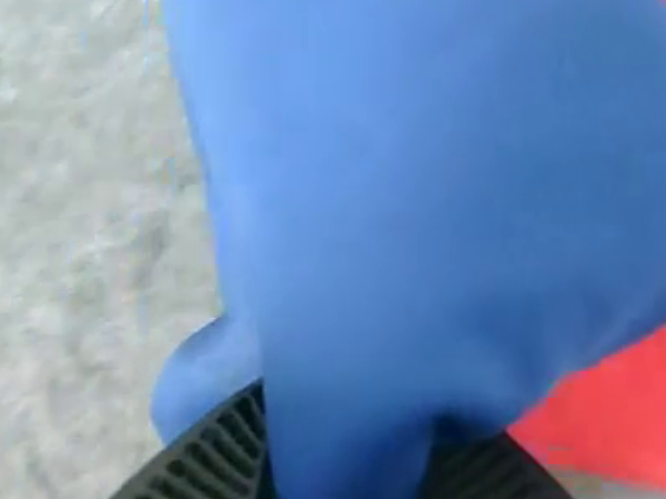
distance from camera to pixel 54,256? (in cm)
29.8 cm.

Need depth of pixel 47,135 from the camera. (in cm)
30.0 cm.

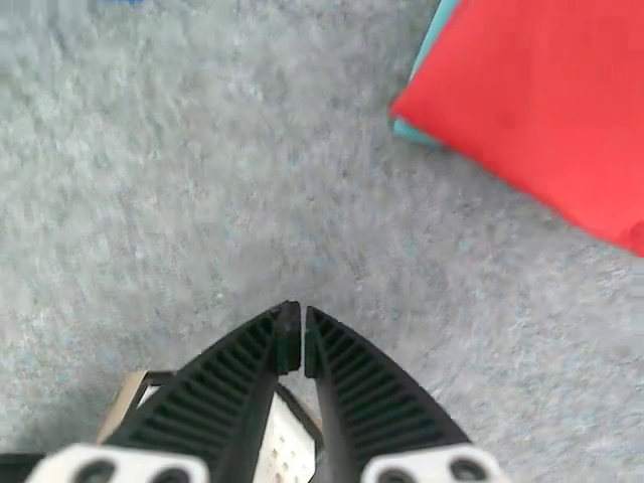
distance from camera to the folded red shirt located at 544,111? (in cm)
17.5 cm.

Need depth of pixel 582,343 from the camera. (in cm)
24.8 cm.

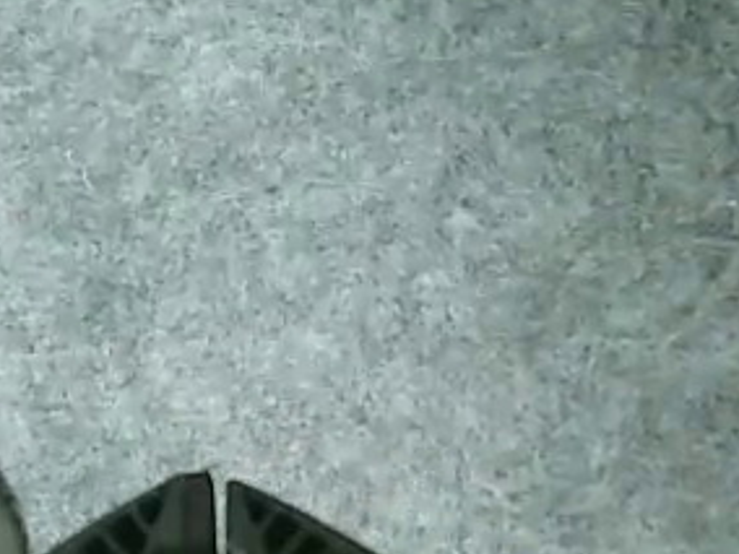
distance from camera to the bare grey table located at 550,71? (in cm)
24.0 cm.

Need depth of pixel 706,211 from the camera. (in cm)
24.3 cm.

